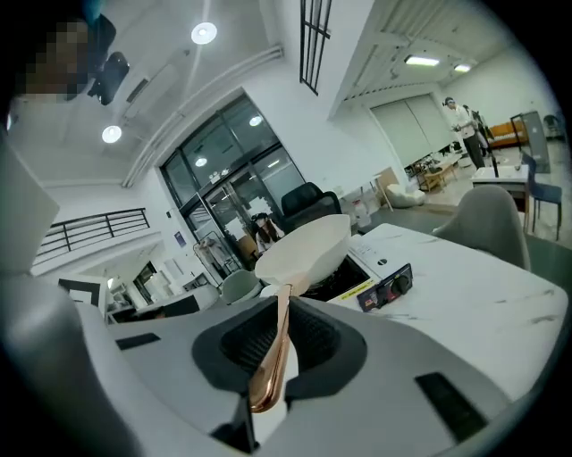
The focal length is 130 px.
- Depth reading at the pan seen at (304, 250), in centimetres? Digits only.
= 46
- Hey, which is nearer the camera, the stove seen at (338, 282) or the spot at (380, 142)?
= stove seen at (338, 282)
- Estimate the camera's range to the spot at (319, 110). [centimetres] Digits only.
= 231
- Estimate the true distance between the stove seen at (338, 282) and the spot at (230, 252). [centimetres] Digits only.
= 352
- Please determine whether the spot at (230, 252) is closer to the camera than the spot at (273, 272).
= No
